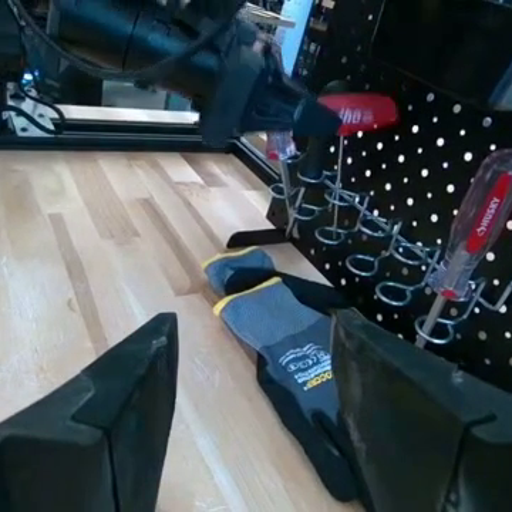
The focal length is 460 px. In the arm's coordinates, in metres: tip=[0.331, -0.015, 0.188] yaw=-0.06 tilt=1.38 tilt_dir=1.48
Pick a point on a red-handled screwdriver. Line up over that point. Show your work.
Red-handled screwdriver: pixel (499, 179)
Where the gripper would land: below the image
Offset right in the image ≈ 0.144 m
Offset up in the image ≈ 0.146 m
Image right, in the arm's axes = (cos(yaw), sin(yaw)) = (cos(-0.06), sin(-0.06)) = (0.998, -0.060)
Image up, in the arm's axes = (-sin(yaw), cos(yaw)) = (0.060, 0.998)
Move = offset right * image right + offset up * image up = 0.144 * (0.998, -0.060) + 0.146 * (0.060, 0.998) = (0.152, 0.137) m
Target = tip + move = (0.331, -0.015) + (0.152, 0.137) = (0.483, 0.122) m
Length of the move = sqrt(0.152^2 + 0.137^2) = 0.205 m
Lined up already (within 0.02 m)? 0.205 >= 0.02, so no
